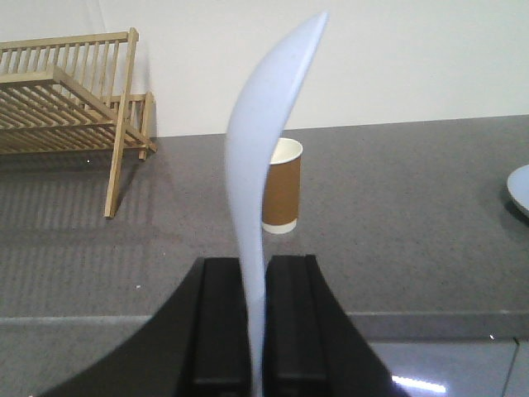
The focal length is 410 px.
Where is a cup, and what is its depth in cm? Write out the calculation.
Location: (281, 187)
Edges: (278, 233), (287, 138)
Size in the image = √((287 − 278)² + (233 − 138)²) = 95 px
Real size ≈ 14.9 cm
Distance = focal length × real size ÷ size in the image = 410 × 14.9 ÷ 95 = 64.3 cm
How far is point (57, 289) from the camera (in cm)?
57.8
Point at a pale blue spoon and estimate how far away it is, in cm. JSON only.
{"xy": [262, 141], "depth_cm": 9.9}
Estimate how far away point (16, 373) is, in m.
0.47
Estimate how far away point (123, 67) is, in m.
0.96
